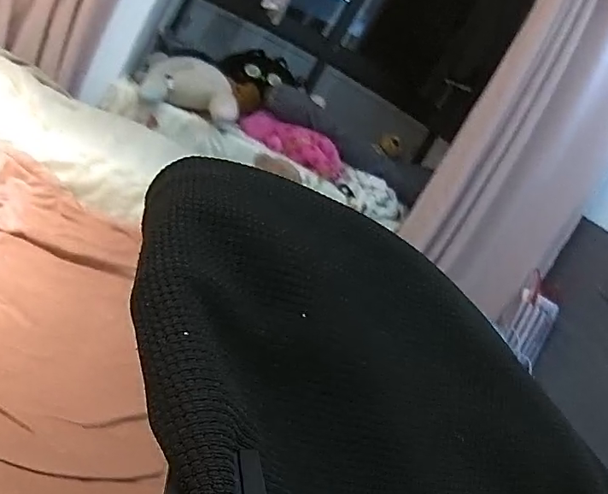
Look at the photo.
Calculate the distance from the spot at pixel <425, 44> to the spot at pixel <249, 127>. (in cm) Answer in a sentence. The direct distance between the spot at pixel <425, 44> and the spot at pixel <249, 127> works out to 118.2 centimetres.
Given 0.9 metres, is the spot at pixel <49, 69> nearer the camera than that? No
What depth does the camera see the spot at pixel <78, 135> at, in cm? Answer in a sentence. In camera coordinates, the spot at pixel <78, 135> has a depth of 117.1 centimetres.
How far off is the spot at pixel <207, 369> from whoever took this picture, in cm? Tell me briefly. The depth of the spot at pixel <207, 369> is 11.0 centimetres.
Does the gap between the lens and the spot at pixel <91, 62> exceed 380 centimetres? No
